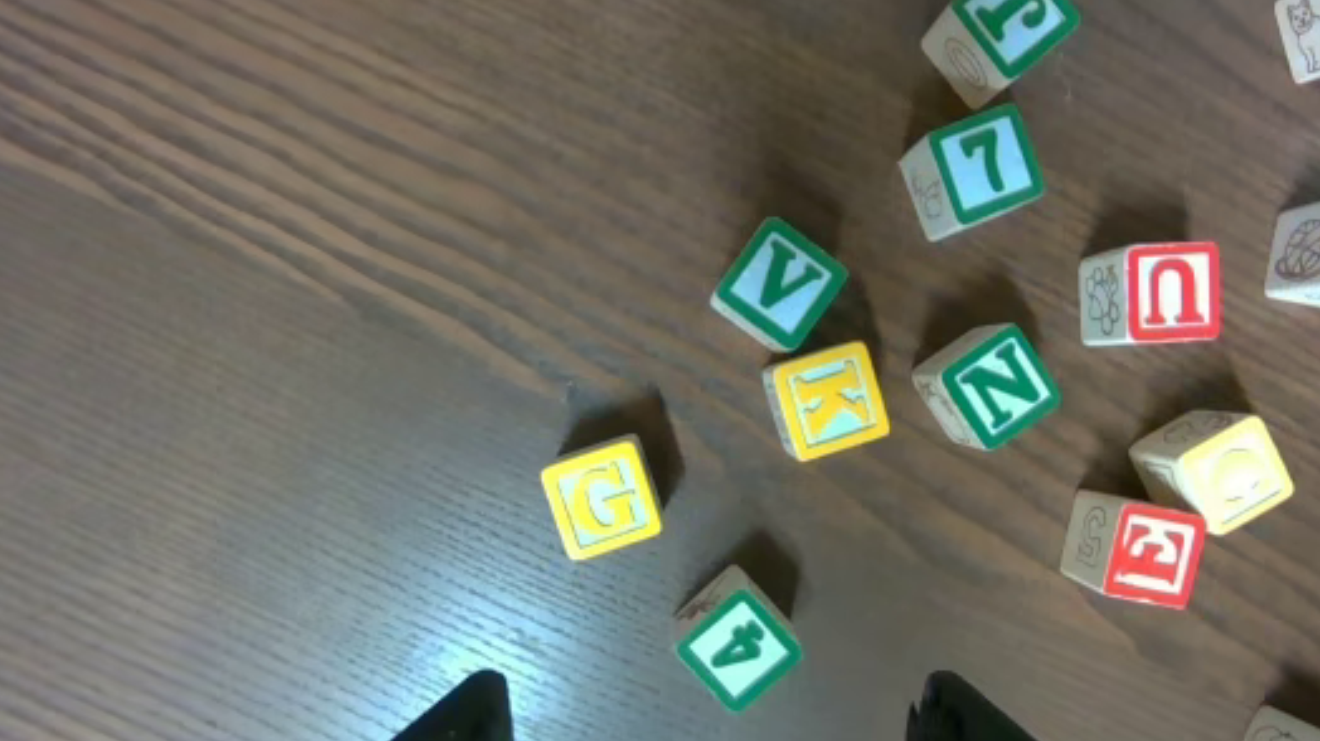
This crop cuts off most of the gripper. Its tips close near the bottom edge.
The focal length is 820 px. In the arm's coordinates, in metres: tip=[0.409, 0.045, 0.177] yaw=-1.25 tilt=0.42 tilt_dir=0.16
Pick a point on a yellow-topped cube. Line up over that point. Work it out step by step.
Yellow-topped cube: pixel (595, 480)
Where the gripper would land: (666, 519)
Gap right in the picture: about -0.022 m
Gap up in the picture: about 0.011 m
Picture right, in the arm's axes = (cos(yaw), sin(yaw)) = (cos(-1.25), sin(-1.25)) = (0.315, -0.949)
Picture up, in the arm's axes = (-sin(yaw), cos(yaw)) = (0.949, 0.315)
Move = gap right * picture right + gap up * picture up = -0.022 * (0.315, -0.949) + 0.011 * (0.949, 0.315) = (0.004, 0.024) m
Target = tip + move = (0.409, 0.045) + (0.004, 0.024) = (0.413, 0.069) m
Distance to move = sqrt(0.004^2 + 0.024^2) = 0.024 m
Already lined up (within 0.02 m)? 0.024 >= 0.02, so no
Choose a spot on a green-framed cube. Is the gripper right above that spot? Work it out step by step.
Green-framed cube: pixel (782, 286)
Where the gripper would land: (666, 519)
Gap right in the picture: about 0.034 m
Gap up in the picture: about 0.071 m
Picture right, in the arm's axes = (cos(yaw), sin(yaw)) = (cos(-1.25), sin(-1.25)) = (0.315, -0.949)
Picture up, in the arm's axes = (-sin(yaw), cos(yaw)) = (0.949, 0.315)
Move = gap right * picture right + gap up * picture up = 0.034 * (0.315, -0.949) + 0.071 * (0.949, 0.315) = (0.078, -0.010) m
Target = tip + move = (0.409, 0.045) + (0.078, -0.010) = (0.487, 0.035) m
Distance to move = sqrt(0.078^2 + (-0.010)^2) = 0.079 m
Lined up (within 0.02 m)? 0.079 >= 0.02, so no
